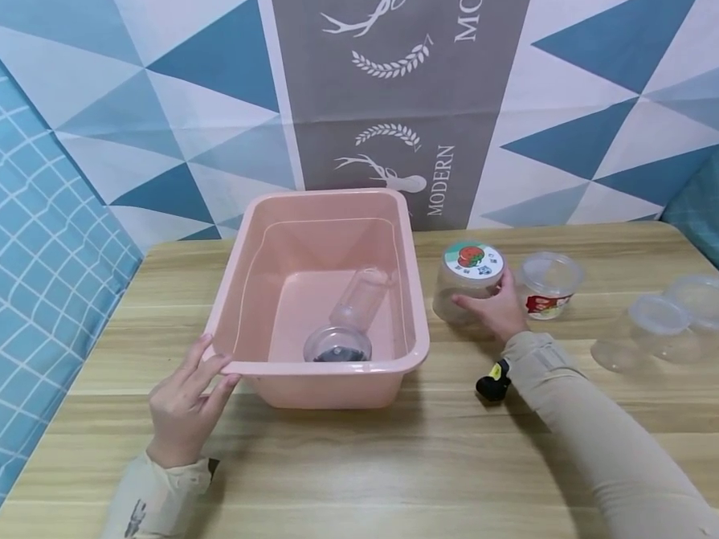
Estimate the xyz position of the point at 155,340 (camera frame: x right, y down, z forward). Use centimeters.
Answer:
(-33.0, 12.8, 58.4)

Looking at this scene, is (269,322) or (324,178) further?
(324,178)

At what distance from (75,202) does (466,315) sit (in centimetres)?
66.6

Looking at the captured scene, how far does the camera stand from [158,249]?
28.45 inches

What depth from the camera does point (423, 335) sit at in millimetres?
368

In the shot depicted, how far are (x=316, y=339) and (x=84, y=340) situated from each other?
400 mm

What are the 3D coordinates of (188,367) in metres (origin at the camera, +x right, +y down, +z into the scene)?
(-0.161, 0.102, 0.339)

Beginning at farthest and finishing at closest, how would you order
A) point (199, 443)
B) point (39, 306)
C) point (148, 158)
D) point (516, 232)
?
point (516, 232)
point (148, 158)
point (39, 306)
point (199, 443)

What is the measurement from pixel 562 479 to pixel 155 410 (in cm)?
43.1

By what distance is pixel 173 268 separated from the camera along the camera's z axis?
694 millimetres

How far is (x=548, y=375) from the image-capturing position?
41.2 centimetres

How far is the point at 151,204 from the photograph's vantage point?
802mm

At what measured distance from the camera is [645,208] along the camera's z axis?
0.697 m

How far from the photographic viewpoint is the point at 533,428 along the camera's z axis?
459 millimetres

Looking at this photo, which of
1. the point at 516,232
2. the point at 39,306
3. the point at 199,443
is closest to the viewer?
the point at 199,443

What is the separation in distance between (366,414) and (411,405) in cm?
6.0

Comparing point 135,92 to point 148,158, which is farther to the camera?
point 148,158

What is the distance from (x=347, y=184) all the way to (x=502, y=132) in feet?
0.835

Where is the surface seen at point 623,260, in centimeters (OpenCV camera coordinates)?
(43.9, -1.7, 65.2)

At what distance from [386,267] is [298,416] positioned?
0.922ft

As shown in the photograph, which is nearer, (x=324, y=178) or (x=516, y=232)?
(x=324, y=178)

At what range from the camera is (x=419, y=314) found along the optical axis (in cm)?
38.4

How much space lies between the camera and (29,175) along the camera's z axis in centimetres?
52.3
